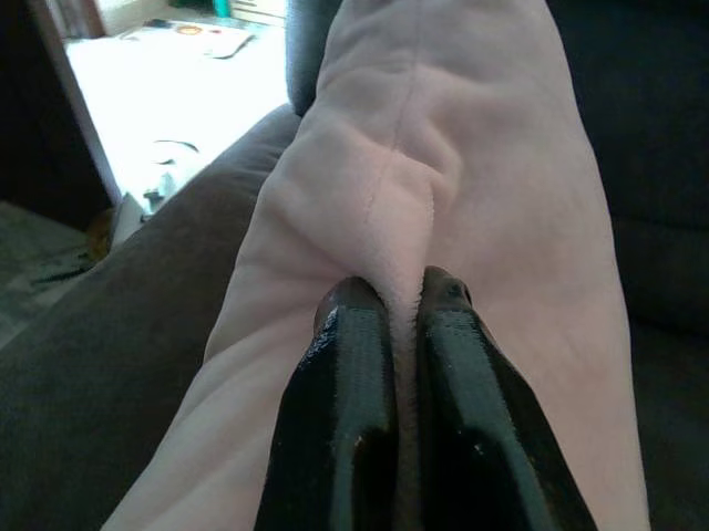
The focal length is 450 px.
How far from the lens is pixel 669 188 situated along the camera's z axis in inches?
16.85

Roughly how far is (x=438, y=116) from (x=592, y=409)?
0.09m

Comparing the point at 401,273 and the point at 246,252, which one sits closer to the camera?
the point at 401,273

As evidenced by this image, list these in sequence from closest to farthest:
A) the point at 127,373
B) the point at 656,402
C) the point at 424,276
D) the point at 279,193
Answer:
the point at 424,276, the point at 279,193, the point at 127,373, the point at 656,402

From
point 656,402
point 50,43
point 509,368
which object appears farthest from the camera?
point 50,43

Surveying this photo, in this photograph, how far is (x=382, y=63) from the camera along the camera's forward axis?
0.15m

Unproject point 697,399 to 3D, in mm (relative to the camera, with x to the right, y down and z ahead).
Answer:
(340, 134, 433)

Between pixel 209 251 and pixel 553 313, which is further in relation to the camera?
pixel 209 251

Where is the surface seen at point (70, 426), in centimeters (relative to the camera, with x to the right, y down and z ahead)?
(-15.7, 8.9, 24.2)

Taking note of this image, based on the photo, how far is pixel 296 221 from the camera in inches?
4.40

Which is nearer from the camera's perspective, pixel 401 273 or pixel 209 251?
pixel 401 273

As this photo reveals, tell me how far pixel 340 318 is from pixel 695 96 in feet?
1.58

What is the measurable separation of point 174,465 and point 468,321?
73 mm

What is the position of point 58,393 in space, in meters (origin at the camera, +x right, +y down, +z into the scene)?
(-0.173, 0.074, 0.254)

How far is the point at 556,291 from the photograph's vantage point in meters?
0.12

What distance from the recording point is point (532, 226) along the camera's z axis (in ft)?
0.41

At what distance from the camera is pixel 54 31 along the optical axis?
718mm

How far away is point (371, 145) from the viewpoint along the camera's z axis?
0.373 ft

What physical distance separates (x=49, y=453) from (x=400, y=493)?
0.802 feet

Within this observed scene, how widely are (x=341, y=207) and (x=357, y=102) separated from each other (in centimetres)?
5.3

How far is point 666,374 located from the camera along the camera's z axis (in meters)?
0.45

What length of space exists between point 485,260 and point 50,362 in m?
0.28

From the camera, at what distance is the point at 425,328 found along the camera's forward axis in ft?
0.23
